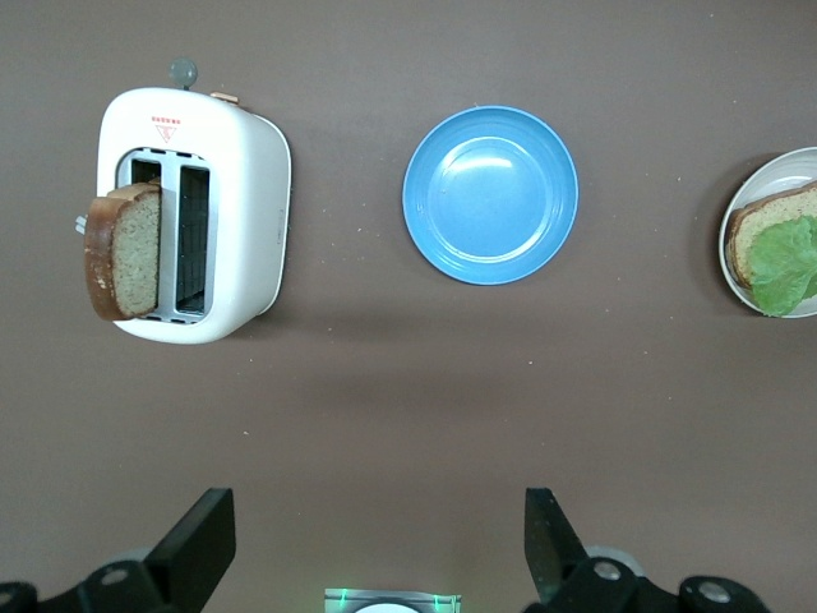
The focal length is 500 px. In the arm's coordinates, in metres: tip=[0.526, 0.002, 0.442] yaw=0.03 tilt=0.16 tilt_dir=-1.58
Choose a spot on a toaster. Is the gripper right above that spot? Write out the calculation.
Toaster: pixel (220, 160)
Spot straight below the gripper: (406, 271)
Gap right in the image ≈ -0.151 m
Gap up in the image ≈ 0.126 m
Image right, in the arm's axes = (cos(yaw), sin(yaw)) = (cos(0.03), sin(0.03)) = (1.000, 0.030)
Image up, in the arm's axes = (-sin(yaw), cos(yaw)) = (-0.030, 1.000)
Move = gap right * image right + gap up * image up = -0.151 * (1.000, 0.030) + 0.126 * (-0.030, 1.000) = (-0.155, 0.121) m
Target = tip + move = (0.526, 0.002) + (-0.155, 0.121) = (0.371, 0.123) m
Distance to move = sqrt((-0.155)^2 + 0.121^2) = 0.197 m
Lined up (within 0.02 m)? 0.197 >= 0.02, so no
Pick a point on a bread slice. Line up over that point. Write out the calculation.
Bread slice: pixel (123, 217)
Spot straight below the gripper: (406, 271)
Gap right in the image ≈ -0.209 m
Gap up in the image ≈ 0.082 m
Image right, in the arm's axes = (cos(yaw), sin(yaw)) = (cos(0.03), sin(0.03)) = (1.000, 0.030)
Image up, in the arm's axes = (-sin(yaw), cos(yaw)) = (-0.030, 1.000)
Move = gap right * image right + gap up * image up = -0.209 * (1.000, 0.030) + 0.082 * (-0.030, 1.000) = (-0.211, 0.076) m
Target = tip + move = (0.526, 0.002) + (-0.211, 0.076) = (0.315, 0.078) m
Distance to move = sqrt((-0.211)^2 + 0.076^2) = 0.224 m
Lined up already (within 0.02 m)? 0.224 >= 0.02, so no
